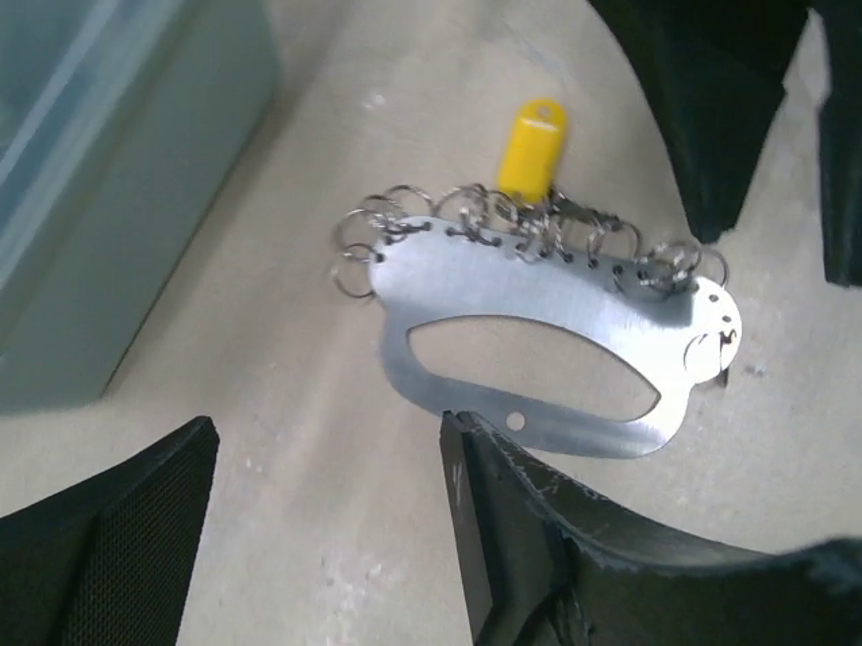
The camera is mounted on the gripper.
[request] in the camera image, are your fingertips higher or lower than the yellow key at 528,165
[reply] lower
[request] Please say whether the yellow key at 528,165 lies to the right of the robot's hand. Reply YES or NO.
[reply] YES
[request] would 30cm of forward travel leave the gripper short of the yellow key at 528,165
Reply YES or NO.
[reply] NO
